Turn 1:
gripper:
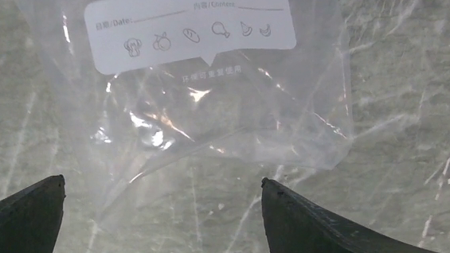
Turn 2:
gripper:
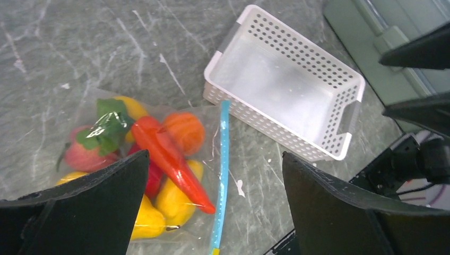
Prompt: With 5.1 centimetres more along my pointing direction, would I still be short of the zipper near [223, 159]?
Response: yes

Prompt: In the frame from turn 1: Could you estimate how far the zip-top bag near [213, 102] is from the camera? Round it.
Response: Roughly 30 centimetres from the viewpoint.

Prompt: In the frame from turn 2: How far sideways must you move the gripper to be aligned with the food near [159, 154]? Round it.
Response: Should be 9 centimetres to the left.

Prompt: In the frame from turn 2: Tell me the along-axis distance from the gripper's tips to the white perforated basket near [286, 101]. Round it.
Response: Something like 29 centimetres.

